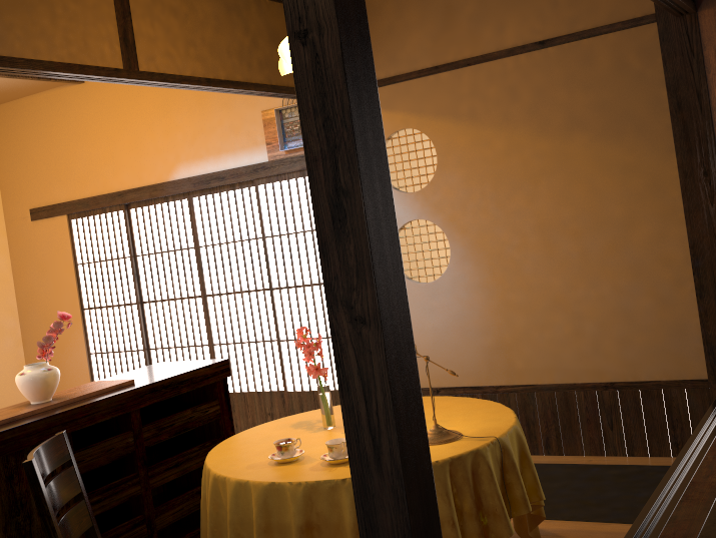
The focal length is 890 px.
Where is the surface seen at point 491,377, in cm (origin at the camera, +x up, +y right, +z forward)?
(-68, 84, 565)

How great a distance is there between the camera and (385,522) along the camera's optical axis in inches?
60.8

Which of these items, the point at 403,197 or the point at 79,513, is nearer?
the point at 79,513

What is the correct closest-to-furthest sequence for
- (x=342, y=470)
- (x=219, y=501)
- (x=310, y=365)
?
(x=342, y=470) < (x=219, y=501) < (x=310, y=365)

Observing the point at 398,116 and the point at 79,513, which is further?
the point at 398,116

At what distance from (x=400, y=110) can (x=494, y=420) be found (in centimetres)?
267

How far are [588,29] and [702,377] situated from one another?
6.78 ft

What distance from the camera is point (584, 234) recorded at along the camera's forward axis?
17.2 feet

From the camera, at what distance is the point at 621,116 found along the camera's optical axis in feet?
16.6

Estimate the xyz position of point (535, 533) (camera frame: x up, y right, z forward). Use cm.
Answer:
(-114, 77, 392)

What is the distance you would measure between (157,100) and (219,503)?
162 inches

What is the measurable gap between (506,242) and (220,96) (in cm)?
243

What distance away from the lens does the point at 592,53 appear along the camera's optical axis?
5.10 metres

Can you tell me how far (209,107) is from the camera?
6534 millimetres

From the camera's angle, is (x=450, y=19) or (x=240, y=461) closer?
(x=240, y=461)

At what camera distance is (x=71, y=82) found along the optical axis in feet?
23.2

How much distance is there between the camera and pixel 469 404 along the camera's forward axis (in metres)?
4.03

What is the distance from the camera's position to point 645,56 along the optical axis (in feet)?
16.3

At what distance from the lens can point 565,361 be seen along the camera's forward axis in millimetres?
5396

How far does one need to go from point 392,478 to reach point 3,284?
7001mm

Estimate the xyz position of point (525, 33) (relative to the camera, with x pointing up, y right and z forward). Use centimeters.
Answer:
(141, 100, 528)

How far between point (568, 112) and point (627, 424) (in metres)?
1.85

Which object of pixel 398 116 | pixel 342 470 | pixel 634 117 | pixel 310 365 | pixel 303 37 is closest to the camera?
pixel 303 37
